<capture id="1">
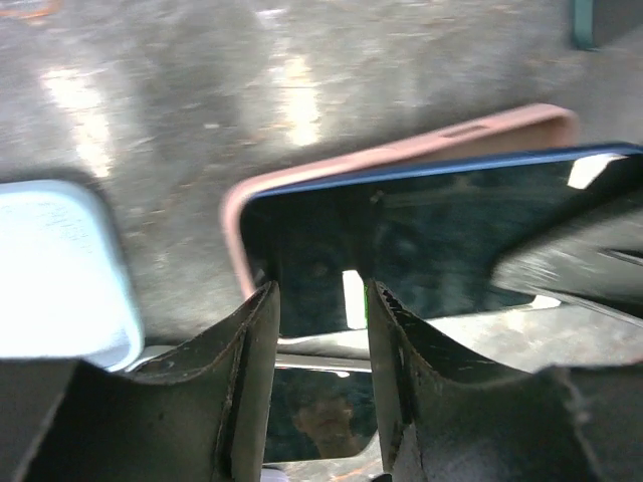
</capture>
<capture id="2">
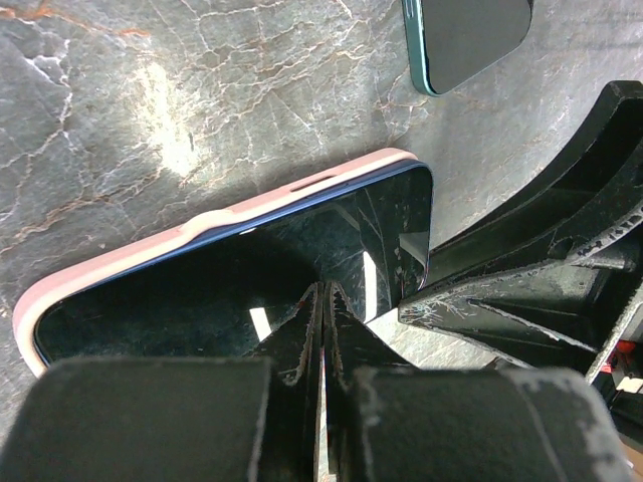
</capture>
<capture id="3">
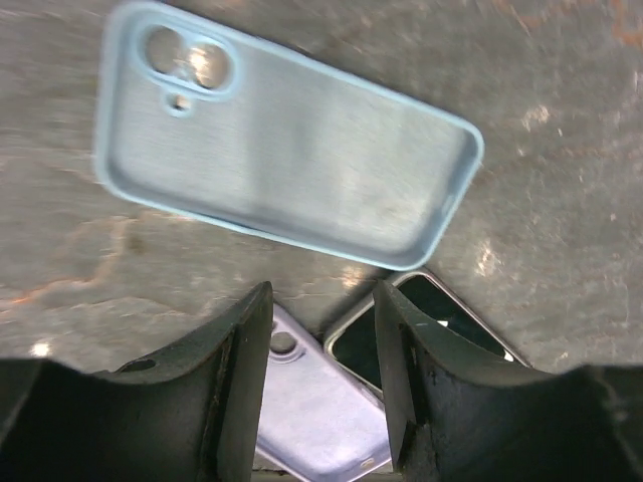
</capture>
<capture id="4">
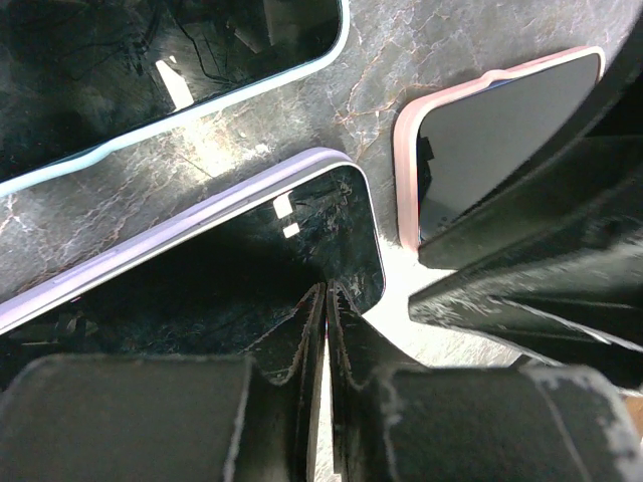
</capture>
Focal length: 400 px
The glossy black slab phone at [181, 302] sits 124mm from the camera.
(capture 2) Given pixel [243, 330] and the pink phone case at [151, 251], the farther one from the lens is pixel [243, 330].
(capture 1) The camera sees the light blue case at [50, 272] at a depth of 136mm.
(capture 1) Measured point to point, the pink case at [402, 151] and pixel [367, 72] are 31mm apart.
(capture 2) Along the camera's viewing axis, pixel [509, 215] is 171mm out.
